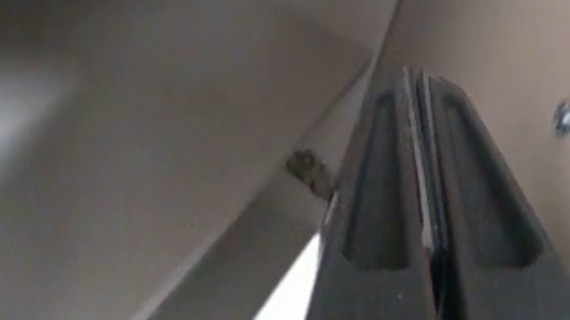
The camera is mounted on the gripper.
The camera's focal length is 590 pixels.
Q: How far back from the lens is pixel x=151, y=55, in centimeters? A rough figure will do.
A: 47 cm
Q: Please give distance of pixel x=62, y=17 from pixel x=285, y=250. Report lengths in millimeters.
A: 353 mm
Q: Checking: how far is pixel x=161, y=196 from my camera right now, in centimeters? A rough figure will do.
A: 39 cm
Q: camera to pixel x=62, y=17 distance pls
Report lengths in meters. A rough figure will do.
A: 0.48 m
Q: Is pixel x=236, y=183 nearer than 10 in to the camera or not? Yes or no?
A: No
